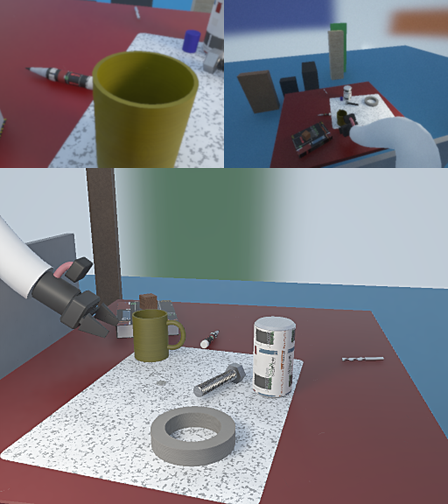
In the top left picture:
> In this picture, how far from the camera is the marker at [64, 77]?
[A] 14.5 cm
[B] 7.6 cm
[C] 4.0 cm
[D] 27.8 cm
[D]
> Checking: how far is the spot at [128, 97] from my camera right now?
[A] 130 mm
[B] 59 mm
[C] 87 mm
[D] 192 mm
[D]
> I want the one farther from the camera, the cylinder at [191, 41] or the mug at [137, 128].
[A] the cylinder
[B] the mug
[A]
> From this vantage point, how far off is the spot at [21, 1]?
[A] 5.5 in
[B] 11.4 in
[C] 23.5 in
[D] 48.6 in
[C]
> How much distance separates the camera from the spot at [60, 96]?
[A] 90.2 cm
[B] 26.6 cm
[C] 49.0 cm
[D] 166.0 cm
[B]
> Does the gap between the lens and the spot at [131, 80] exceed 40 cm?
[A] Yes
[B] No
[B]
